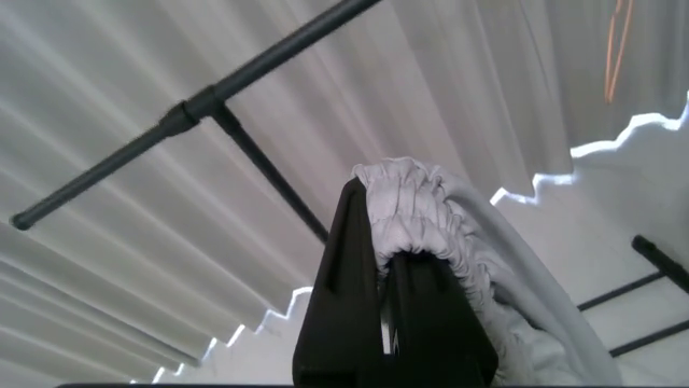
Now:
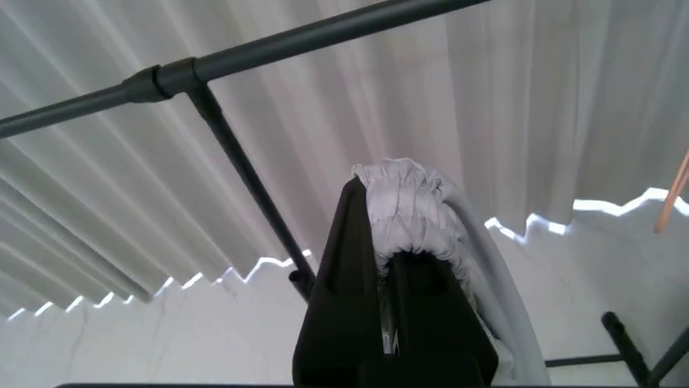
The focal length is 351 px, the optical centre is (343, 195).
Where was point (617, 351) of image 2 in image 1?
[656, 269]
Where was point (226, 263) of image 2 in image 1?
[263, 305]
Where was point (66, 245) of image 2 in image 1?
[109, 330]
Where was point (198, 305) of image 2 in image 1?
[247, 354]
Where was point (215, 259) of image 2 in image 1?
[252, 304]
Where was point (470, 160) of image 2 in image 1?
[461, 137]
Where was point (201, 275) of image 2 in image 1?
[243, 326]
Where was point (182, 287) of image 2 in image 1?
[227, 344]
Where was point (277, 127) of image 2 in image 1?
[278, 159]
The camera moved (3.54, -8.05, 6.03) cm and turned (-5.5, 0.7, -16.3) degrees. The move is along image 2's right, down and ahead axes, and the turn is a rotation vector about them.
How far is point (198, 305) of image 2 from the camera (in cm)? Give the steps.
In image 1: (247, 354)
Lens distortion: small
Corrected for the turn = (247, 354) rotated by (5.5, -0.7, 16.3) degrees = (211, 284)
Parallax in y = 284 − 305 = -21 px
Pixels from centre = 284 − 195 = 89 px
Depth = (focal length × move down − pixels from centre × move ahead) ÷ parallax = (351 × (-8.05) − 89 × 6.03) ÷ (-21) = (-2825.55 − 536.67) ÷ (-21) = -3362.22 ÷ (-21) = 160.1 cm
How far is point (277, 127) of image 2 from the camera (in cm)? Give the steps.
In image 1: (278, 159)
Lens distortion: small
Corrected for the turn = (278, 159) rotated by (5.5, -0.7, 16.3) degrees = (290, 107)
Parallax in y = 107 − 127 = -20 px
Pixels from centre = 107 − 195 = -88 px
Depth = (focal length × move down − pixels from centre × move ahead) ÷ parallax = (351 × (-8.05) − (-88) × 6.03) ÷ (-20) = (-2825.55 − (-530.64)) ÷ (-20) = -2294.91 ÷ (-20) = 114.7 cm
